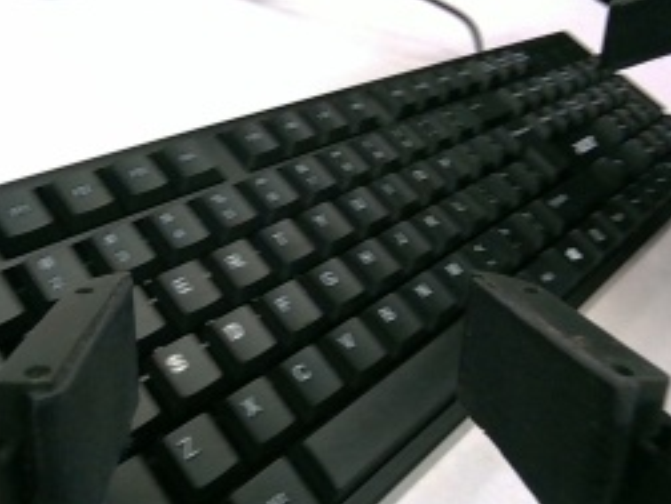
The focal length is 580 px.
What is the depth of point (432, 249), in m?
0.203
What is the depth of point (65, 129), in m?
0.210
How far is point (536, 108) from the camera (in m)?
0.296
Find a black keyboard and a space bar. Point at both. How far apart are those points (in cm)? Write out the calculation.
Black keyboard: pixel (304, 222), depth ≈ 18.9 cm
Space bar: pixel (363, 436), depth ≈ 15.1 cm
Gap across the image ≈ 6.0 cm
Depth gap = 18.9 - 15.1 = 3.8 cm
Straight-line distance = √(gap across the image² + depth gap²) = √(6.0² + 3.8²) = 7.1 cm
